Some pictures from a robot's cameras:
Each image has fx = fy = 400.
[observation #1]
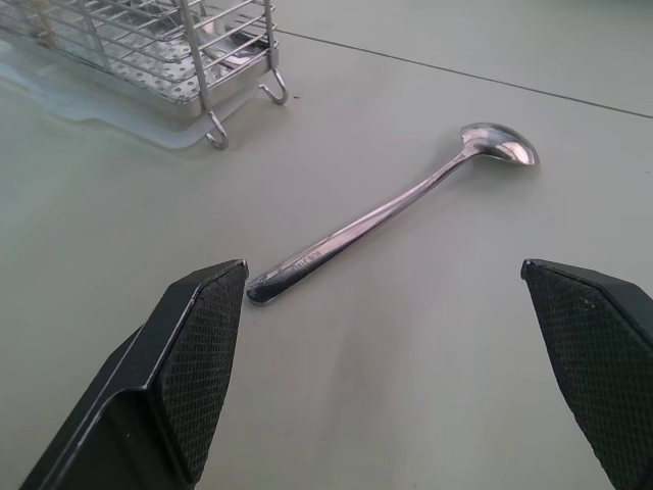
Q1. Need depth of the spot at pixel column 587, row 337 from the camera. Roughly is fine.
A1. 76 mm.

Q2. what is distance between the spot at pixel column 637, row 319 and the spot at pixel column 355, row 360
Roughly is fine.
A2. 104 mm.

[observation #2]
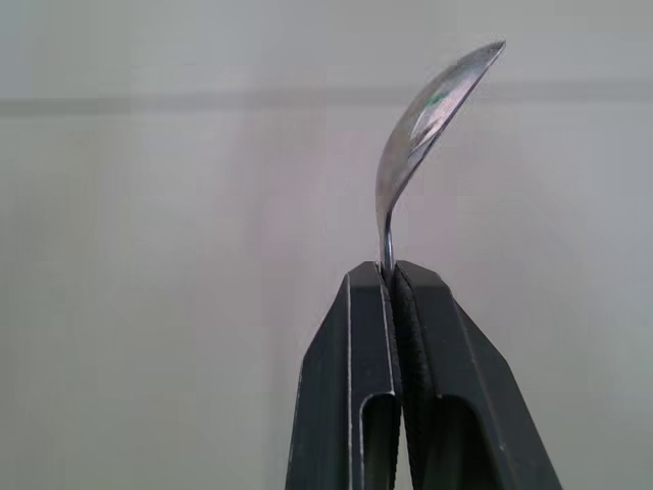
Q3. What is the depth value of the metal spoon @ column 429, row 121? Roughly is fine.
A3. 88 mm.

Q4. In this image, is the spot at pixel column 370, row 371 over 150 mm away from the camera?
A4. No.

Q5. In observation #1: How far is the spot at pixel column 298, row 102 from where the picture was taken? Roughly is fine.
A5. 277 mm.

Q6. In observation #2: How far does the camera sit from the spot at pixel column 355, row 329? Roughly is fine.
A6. 67 mm.

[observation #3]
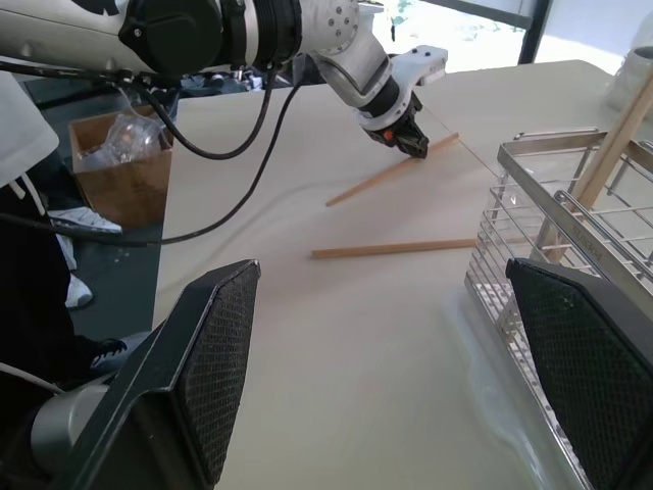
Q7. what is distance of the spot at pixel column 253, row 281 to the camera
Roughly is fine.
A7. 98 mm.

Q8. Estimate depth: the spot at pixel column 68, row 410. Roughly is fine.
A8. 358 mm.

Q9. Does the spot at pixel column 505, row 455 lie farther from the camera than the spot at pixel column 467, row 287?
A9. No.

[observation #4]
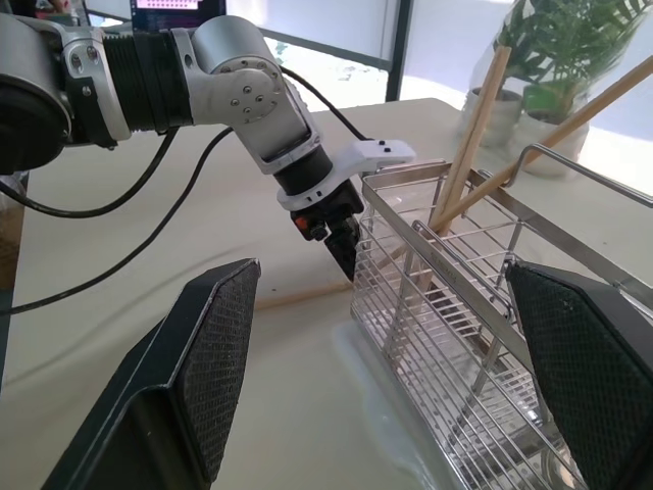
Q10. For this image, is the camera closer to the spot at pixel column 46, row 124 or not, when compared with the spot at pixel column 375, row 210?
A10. Yes.

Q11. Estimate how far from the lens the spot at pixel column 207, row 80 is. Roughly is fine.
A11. 250 mm.

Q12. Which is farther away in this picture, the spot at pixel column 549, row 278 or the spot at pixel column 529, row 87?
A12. The spot at pixel column 529, row 87.

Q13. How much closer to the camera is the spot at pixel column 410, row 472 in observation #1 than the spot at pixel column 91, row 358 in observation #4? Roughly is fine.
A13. 194 mm.

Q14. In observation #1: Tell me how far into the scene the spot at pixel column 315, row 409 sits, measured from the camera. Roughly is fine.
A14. 141 mm.

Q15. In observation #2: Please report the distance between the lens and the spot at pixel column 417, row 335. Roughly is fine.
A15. 67 mm.

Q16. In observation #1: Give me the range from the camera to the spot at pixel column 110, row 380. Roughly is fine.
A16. 58 mm.

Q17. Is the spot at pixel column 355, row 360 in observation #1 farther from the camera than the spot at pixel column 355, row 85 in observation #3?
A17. No.

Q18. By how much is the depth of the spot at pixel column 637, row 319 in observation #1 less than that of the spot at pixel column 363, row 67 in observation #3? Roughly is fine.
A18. 311 mm.

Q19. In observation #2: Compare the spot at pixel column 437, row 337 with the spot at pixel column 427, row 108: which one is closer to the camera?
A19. The spot at pixel column 437, row 337.

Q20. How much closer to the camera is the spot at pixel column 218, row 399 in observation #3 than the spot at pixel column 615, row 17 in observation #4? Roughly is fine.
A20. 463 mm.

